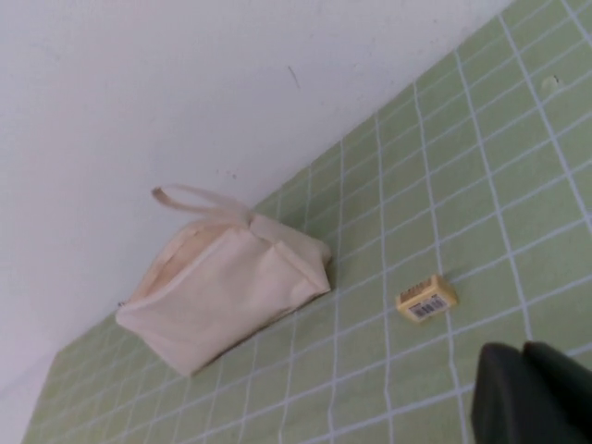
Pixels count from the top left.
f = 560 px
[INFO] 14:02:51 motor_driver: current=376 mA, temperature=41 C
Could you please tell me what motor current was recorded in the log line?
376 mA

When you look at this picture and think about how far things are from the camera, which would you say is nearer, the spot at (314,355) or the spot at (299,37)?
spot at (314,355)

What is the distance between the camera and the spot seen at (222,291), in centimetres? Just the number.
45.6

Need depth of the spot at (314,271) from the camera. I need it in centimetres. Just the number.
45.4

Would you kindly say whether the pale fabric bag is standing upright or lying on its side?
The pale fabric bag appears to be lying on its side.

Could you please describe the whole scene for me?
A pale fabric bag with a strap lies on a green surface marked with a grid of light lines, next to a plain whitish wall. A small tan box with a dark barcode-like marking sits nearby. Part of a dark, blurry object shows at the bottom right corner, and the view is tilted.

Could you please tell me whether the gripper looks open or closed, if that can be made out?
Unclear; only part is visible

